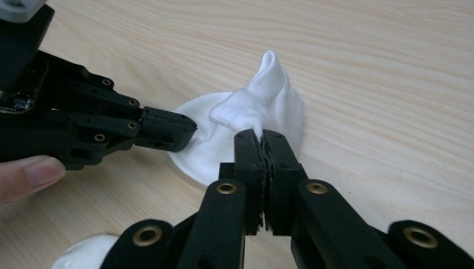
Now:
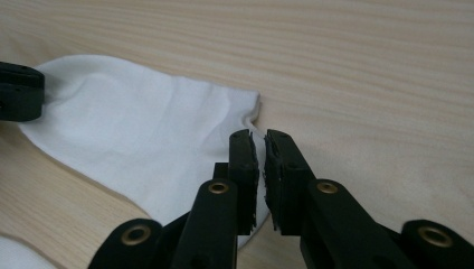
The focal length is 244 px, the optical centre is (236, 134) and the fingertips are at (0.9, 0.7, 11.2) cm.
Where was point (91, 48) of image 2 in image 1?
[199, 81]
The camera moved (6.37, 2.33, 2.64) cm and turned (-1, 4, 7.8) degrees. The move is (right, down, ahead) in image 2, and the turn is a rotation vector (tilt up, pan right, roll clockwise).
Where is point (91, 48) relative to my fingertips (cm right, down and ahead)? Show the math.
Same point in image 1: (199, 81)
Lens distortion: small
Corrected for the turn = (199, 81) rotated by (1, -4, -7.8) degrees = (174, 83)
Disparity in x = 174 - 91 = 83 px
Pixels from centre = 174 - 236 = -62 px
Depth = (focal length * move right - pixels from centre * move ahead) / disparity = (244 * 6.37 - (-62) * 2.64) / 83 = (1554.28 - (-163.68)) / 83 = 1717.96 / 83 = 20.7 cm
Right of the camera ≈ -12.5 cm
Down from the camera ≈ -7.3 cm
From the fingertips = (right, down, depth) - fingertips = (-12.5, -7.3, 20.7) - (0.9, 0.7, 11.2) = (-13.4, -8.0, 9.5) cm
Between the fingers? no
